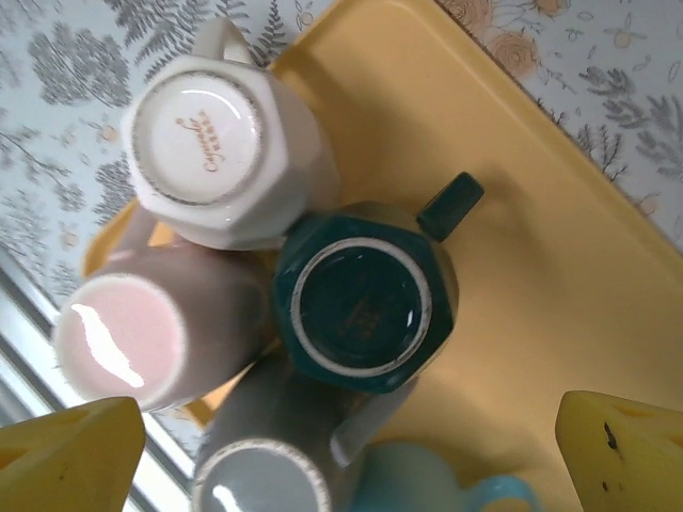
Given the inverted white mug @ column 219, row 139, is the flat yellow plastic tray @ column 513, row 204 left or right of it in the image?
right
If the gripper picked up the inverted white mug @ column 219, row 139, would it bring it closer to the camera or farther from the camera to place it at the flat yellow plastic tray @ column 513, row 204?
farther
